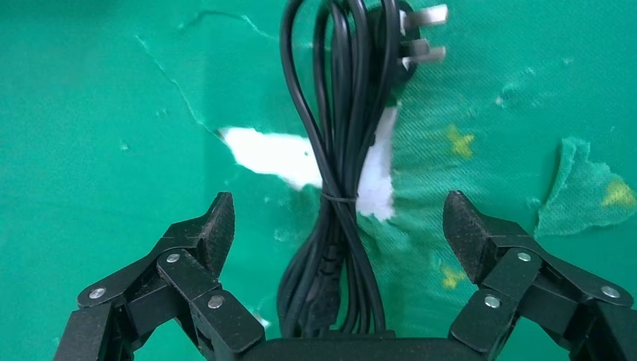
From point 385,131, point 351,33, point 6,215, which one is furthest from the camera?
point 6,215

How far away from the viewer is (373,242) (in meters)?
0.191

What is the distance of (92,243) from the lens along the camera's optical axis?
0.265 meters

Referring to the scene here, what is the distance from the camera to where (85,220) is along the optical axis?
262 mm

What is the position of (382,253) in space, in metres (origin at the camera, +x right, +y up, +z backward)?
(0.037, -0.041, -0.193)

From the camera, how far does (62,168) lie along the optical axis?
0.260m

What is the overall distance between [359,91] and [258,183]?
0.097m

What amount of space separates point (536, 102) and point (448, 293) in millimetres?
111

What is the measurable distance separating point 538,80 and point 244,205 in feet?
0.583

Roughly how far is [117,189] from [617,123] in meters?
0.311

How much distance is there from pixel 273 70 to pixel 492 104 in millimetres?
121

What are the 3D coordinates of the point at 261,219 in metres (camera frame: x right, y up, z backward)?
(-0.037, -0.023, -0.212)

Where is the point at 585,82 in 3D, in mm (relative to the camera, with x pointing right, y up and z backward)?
(127, 49, -154)

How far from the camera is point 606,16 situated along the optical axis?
0.484 feet

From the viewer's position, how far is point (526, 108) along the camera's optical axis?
161 millimetres

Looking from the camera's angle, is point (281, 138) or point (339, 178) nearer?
point (339, 178)

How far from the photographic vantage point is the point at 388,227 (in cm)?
18.8

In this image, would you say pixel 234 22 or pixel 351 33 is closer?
pixel 351 33

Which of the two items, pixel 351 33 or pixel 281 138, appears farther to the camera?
pixel 281 138

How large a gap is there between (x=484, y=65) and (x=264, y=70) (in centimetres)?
12.0

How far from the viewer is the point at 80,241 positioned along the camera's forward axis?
0.880 ft

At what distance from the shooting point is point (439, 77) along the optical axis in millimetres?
169

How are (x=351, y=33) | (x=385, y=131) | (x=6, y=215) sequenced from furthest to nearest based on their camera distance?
(x=6, y=215) → (x=385, y=131) → (x=351, y=33)
